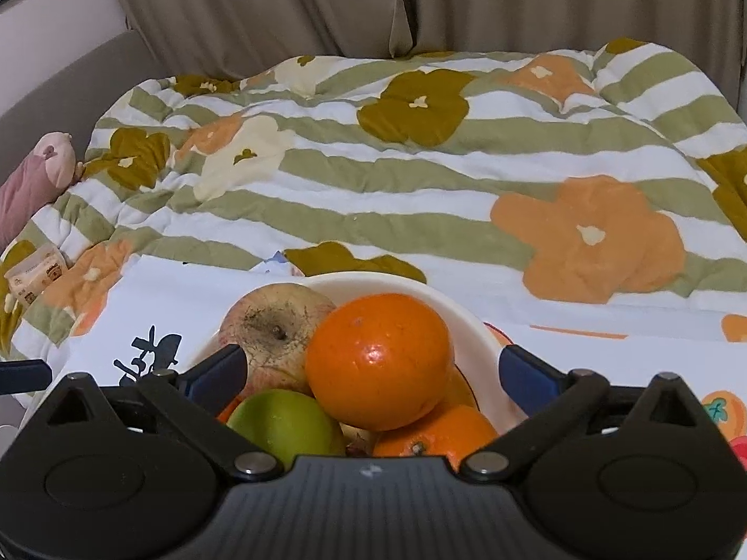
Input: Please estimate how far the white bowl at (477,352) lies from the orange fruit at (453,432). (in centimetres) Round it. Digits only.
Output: 6
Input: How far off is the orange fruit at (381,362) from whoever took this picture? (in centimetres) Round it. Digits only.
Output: 12
